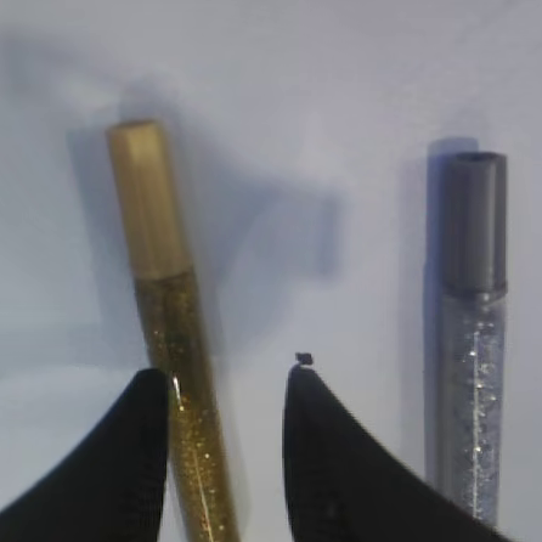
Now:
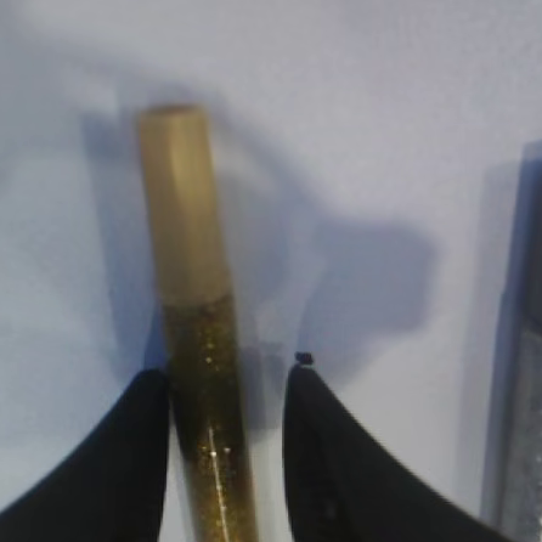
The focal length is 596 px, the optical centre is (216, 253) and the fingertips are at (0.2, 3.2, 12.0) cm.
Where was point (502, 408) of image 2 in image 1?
[433, 364]
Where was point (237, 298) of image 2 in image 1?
[198, 271]
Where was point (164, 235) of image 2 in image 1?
[134, 225]
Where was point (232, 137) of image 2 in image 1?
[186, 142]
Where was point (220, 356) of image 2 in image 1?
[182, 320]
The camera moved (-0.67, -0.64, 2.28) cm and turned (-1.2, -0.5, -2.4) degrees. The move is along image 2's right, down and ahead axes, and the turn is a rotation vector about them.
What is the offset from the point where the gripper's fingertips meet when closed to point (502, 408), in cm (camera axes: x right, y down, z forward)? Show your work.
In image 1: (433, 364)
Lens distortion: small
Without the rotation = (433, 364) rotated by (1.2, 0.5, 2.4) degrees = (433, 361)
Shift in x = 433 - 502 = -69 px
Pixels from centre = 433 - 216 = 217 px
Depth = (focal length * move right - pixels from centre * move ahead) / shift = (596 * (-0.67) - 217 * 2.28) / (-69) = (-399.32 - 494.76) / (-69) = -894.08 / (-69) = 13.0 cm
Right of the camera = (x - centre x) * depth / focal length = (502 - 216) * 13.0 / 596 = 6.2 cm
Down from the camera = (y - centre y) * depth / focal length = (408 - 253) * 13.0 / 596 = 3.4 cm
Offset = (right, down, depth) - fingertips = (6.2, 3.4, 13.0) - (0.2, 3.2, 12.0) = (6.0, 0.2, 1.0) cm
Between the fingers? no
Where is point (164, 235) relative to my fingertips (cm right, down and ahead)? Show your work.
In image 1: (134, 225)
Lens distortion: small
Without the rotation = (134, 225) rotated by (1.2, 0.5, 2.4) degrees = (141, 209)
Shift in y = 209 - 235 = -26 px
Pixels from centre = 209 - 253 = -44 px
Depth = (focal length * move down - pixels from centre * move ahead) / shift = (596 * (-0.64) - (-44) * 2.28) / (-26) = (-381.44 - (-100.32)) / (-26) = -281.12 / (-26) = 10.8 cm
Right of the camera = (x - centre x) * depth / focal length = (164 - 216) * 10.8 / 596 = -0.9 cm
Down from the camera = (y - centre y) * depth / focal length = (235 - 253) * 10.8 / 596 = -0.3 cm
Offset = (right, down, depth) - fingertips = (-0.9, -0.3, 10.8) - (0.2, 3.2, 12.0) = (-1.1, -3.5, -1.2) cm
Between the fingers? no
